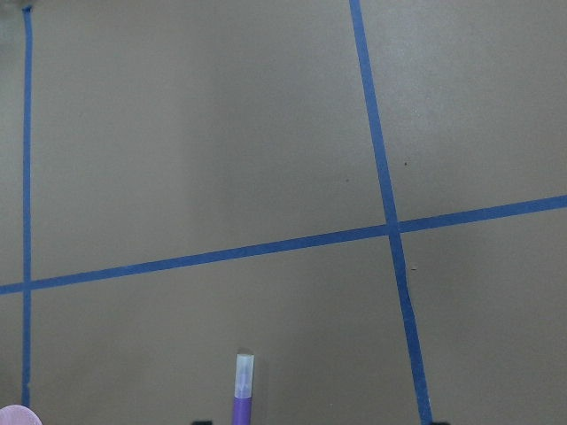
1. Give me the range from the camera to point 80,184.
A. 46 centimeters
B. 85 centimeters
A. 46 centimeters
2. Give me the range from the camera to point 462,405.
A. 17 centimeters
B. 33 centimeters
C. 130 centimeters
D. 66 centimeters
B. 33 centimeters
3. Give me the range from the camera to point 399,334.
A. 106 centimeters
B. 61 centimeters
C. 35 centimeters
D. 184 centimeters
C. 35 centimeters
4. Give me the range from the camera to point 348,101.
A. 40 centimeters
B. 81 centimeters
C. 20 centimeters
A. 40 centimeters
5. Give me the range from the camera to point 121,282.
A. 42 centimeters
B. 77 centimeters
A. 42 centimeters
6. Give me the range from the camera to point 125,263.
A. 67 centimeters
B. 107 centimeters
C. 43 centimeters
D. 27 centimeters
C. 43 centimeters
7. does point 167,133 sit further than 70 centimeters away from the lens
A. Yes
B. No
B. No
8. Measure point 399,334 to point 348,101, straight line.
A. 22 centimeters
B. 46 centimeters
C. 95 centimeters
A. 22 centimeters
